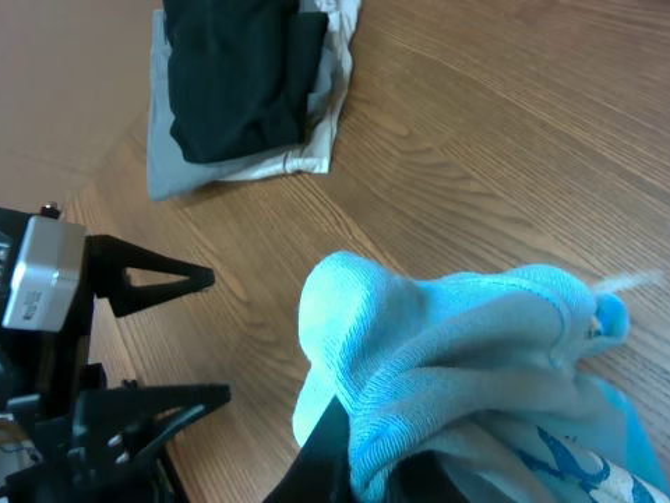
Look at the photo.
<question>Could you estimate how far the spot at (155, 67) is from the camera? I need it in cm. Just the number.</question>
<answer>68.1</answer>
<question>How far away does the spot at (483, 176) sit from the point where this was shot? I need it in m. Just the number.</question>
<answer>0.465</answer>
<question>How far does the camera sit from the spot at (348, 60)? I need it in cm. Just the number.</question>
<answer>58.0</answer>
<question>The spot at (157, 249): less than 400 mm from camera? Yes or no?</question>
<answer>No.</answer>
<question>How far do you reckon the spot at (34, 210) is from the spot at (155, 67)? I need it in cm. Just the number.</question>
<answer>40.4</answer>
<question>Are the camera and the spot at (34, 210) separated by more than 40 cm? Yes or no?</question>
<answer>Yes.</answer>
